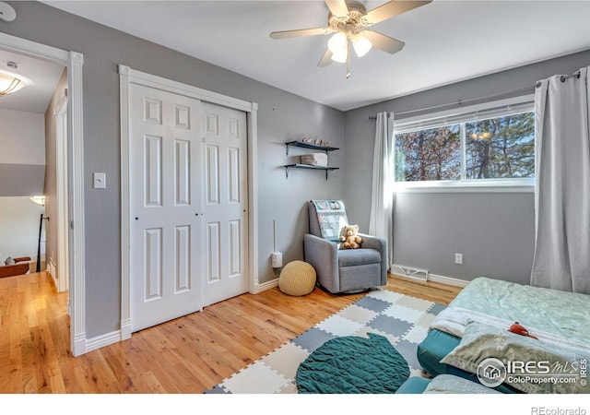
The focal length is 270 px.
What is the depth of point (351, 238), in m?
3.312
